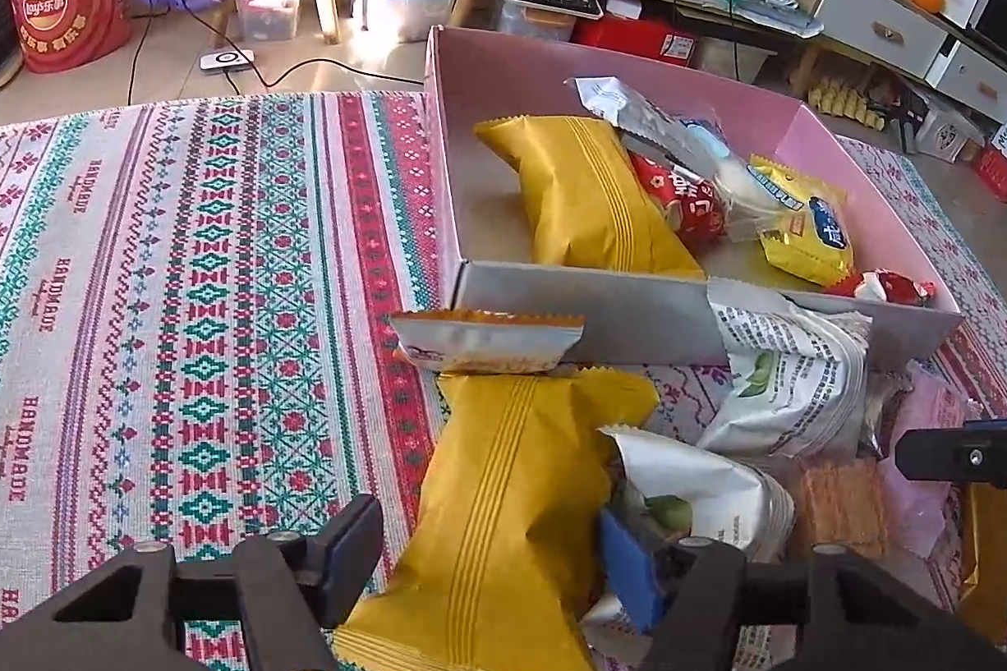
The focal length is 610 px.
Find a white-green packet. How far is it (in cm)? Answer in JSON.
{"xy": [706, 498], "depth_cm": 15.7}
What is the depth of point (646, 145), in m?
0.275
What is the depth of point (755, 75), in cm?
125.8
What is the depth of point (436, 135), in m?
0.243
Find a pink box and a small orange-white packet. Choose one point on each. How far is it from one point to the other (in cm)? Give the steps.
Pink box: at (821, 133), depth ≈ 33.6 cm
Small orange-white packet: at (489, 342), depth ≈ 16.5 cm
Gap across the image ≈ 26.2 cm
Depth gap = 33.6 - 16.5 = 17.1 cm
Straight-line distance = sqrt(gap across the image^2 + depth gap^2) = sqrt(26.2^2 + 17.1^2) = 31.3 cm
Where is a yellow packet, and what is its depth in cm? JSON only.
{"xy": [509, 507], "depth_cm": 14.3}
